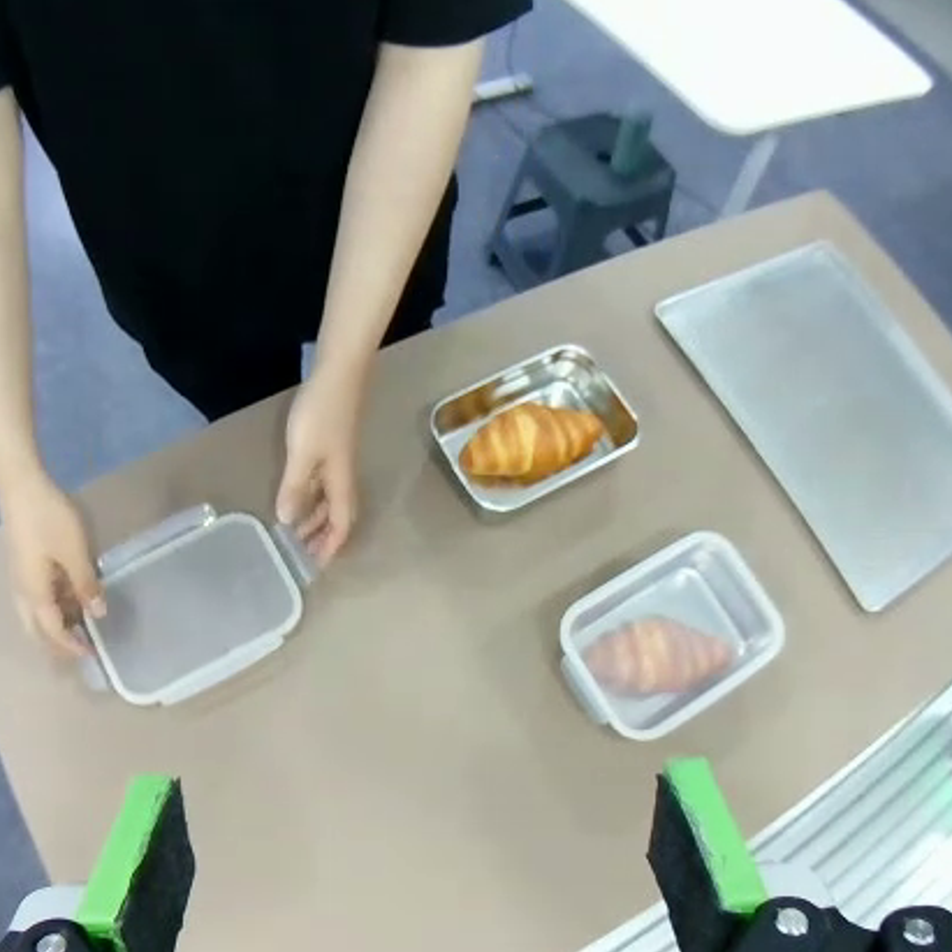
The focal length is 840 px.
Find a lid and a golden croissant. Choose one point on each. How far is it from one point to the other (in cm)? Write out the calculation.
Lid: at (202, 596), depth ≈ 74.6 cm
Golden croissant: at (656, 654), depth ≈ 71.8 cm
Difference across the image ≈ 40.9 cm
Depth difference = 74.6 − 71.8 = 2.8 cm
Distance = √(difference across the image² + depth difference²) = √(40.9² + 2.8²) = 41.0 cm
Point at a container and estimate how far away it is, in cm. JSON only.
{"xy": [696, 584], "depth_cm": 77.4}
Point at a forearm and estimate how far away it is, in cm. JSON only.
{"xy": [413, 126], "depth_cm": 62.0}
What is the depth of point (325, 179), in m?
0.688
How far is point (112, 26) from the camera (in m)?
0.465
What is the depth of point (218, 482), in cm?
79.0
